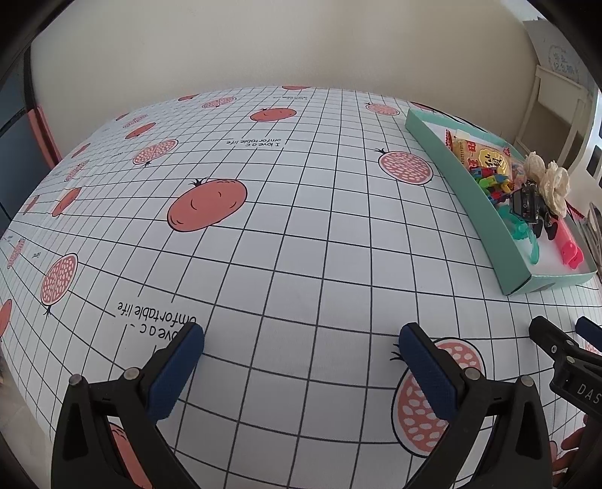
> How far does the camera sit from the point at x=246, y=255? Reply in plain English.
In camera coordinates, the point at x=246, y=255 has a depth of 14.4 cm.
> Let me check the distance from the point at x=134, y=178 to the tray at pixel x=470, y=196. Reply in plain English.
The point at x=134, y=178 and the tray at pixel x=470, y=196 sit about 36.0 cm from each other.
> What is the true 3D distance from the point at x=195, y=289 to the point at x=128, y=268? Reply in plain English.
distance from the point at x=195, y=289 to the point at x=128, y=268 is roughly 6.6 cm
